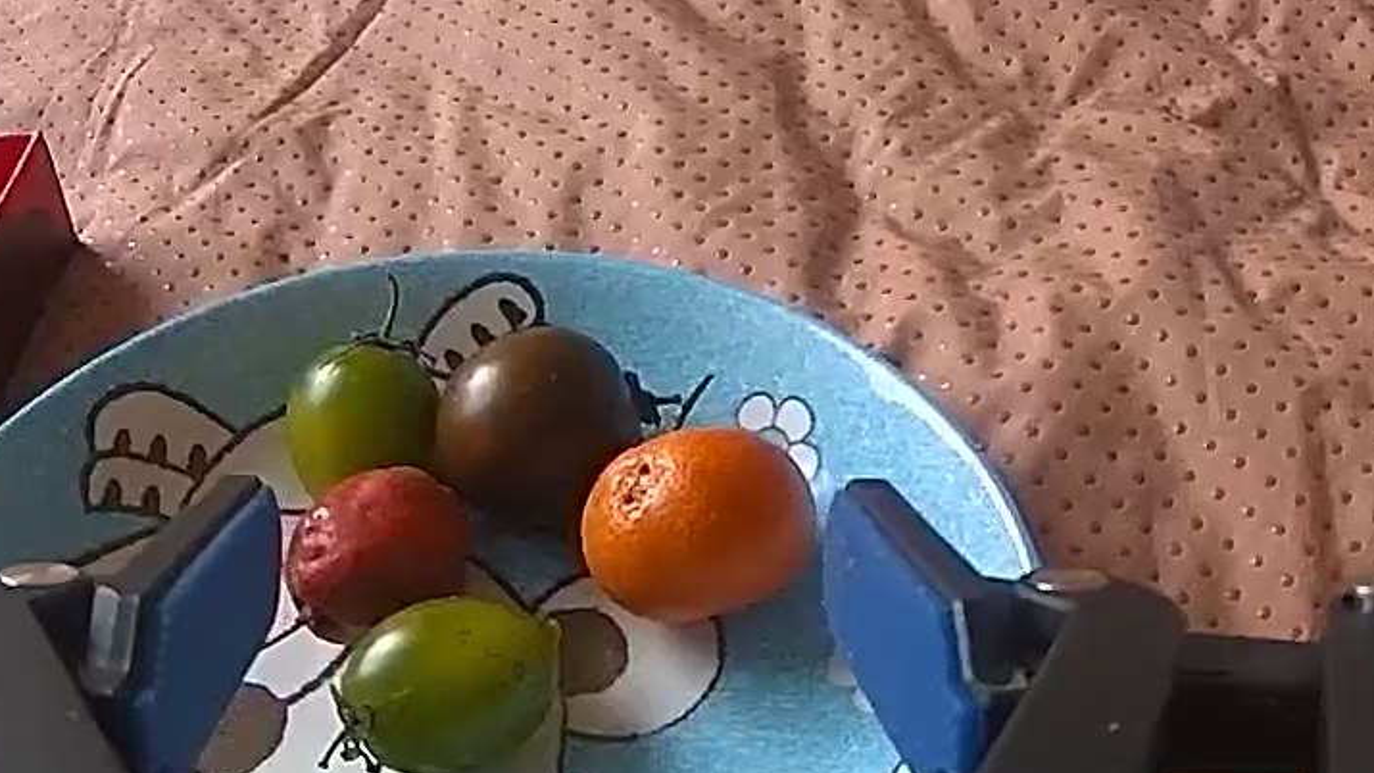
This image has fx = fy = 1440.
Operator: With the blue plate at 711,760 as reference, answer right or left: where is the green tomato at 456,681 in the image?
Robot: Left
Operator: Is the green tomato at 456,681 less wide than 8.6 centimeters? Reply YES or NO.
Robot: YES
